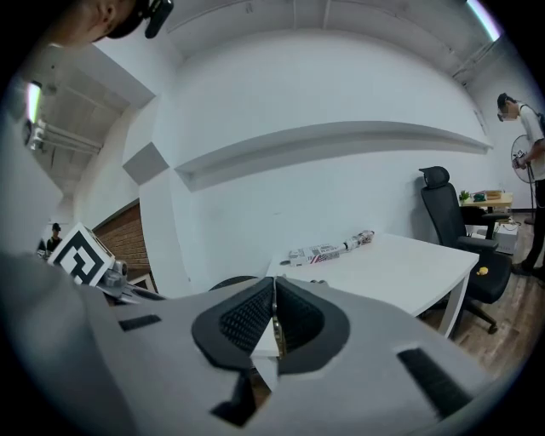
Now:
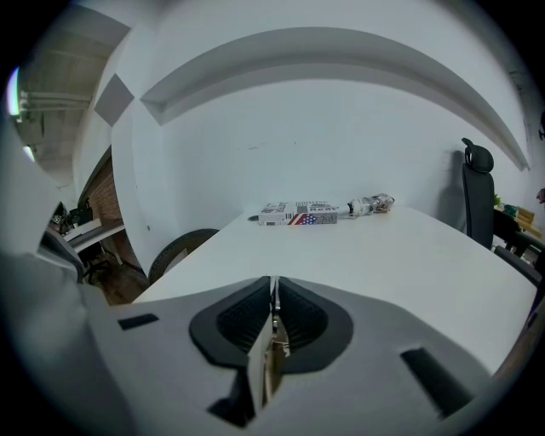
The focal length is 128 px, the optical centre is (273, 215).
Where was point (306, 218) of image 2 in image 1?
[320, 257]
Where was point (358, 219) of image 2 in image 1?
[352, 251]
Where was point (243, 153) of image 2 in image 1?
[267, 218]
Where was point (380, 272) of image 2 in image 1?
[367, 275]
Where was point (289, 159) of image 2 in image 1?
[301, 219]
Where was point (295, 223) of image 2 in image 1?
[315, 262]
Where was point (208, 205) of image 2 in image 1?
[241, 257]
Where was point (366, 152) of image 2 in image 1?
[349, 205]
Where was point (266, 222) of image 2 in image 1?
[296, 264]
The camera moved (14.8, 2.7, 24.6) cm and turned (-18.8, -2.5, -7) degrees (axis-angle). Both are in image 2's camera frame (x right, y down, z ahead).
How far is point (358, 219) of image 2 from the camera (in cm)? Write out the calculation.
Match in image 1: (352, 251)
Lens distortion: too large to triangulate
Depth by eye ≈ 40.3 cm
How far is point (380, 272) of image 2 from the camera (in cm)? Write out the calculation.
Match in image 1: (367, 275)
Lens distortion: too large to triangulate
Depth by eye ≈ 17.4 cm
